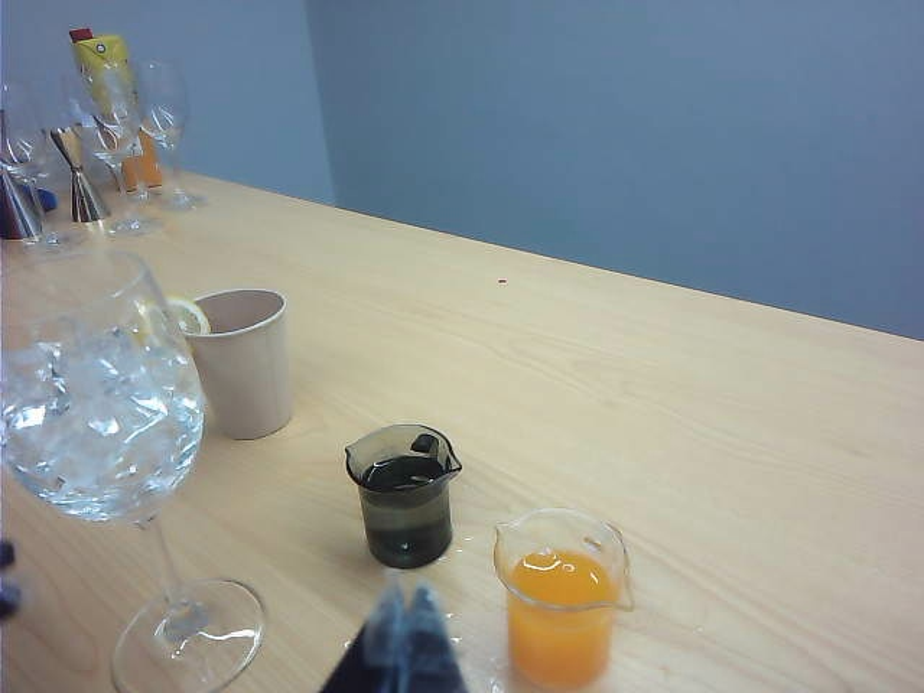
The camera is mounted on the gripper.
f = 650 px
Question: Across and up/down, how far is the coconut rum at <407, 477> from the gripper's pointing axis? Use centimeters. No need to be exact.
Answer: 3 cm left / 18 cm down.

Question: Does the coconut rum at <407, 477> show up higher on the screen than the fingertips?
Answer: Yes.

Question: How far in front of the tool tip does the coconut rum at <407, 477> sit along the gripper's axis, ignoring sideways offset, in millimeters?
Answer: About 213 mm.

